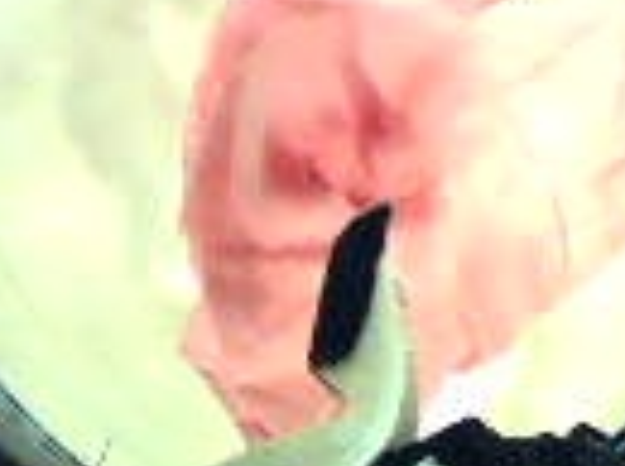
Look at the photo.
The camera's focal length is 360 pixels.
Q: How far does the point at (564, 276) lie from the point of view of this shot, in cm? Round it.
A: 25 centimetres.
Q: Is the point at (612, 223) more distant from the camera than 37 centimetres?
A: No.
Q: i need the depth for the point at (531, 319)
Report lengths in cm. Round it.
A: 27 centimetres.
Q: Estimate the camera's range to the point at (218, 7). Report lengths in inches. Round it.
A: 7 inches.
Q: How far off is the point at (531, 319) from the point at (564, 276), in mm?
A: 42 millimetres.
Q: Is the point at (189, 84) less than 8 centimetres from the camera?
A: No.
